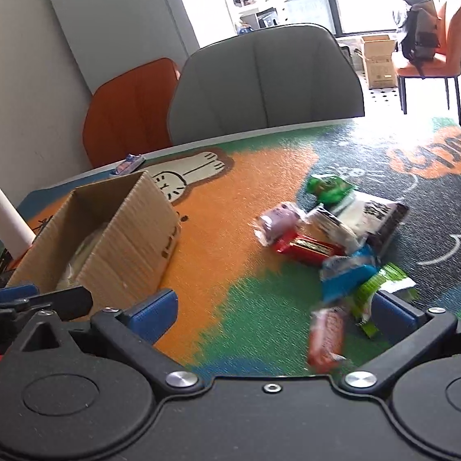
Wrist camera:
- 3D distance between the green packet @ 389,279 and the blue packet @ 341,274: 4.2 centimeters
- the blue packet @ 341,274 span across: 3.2 centimeters
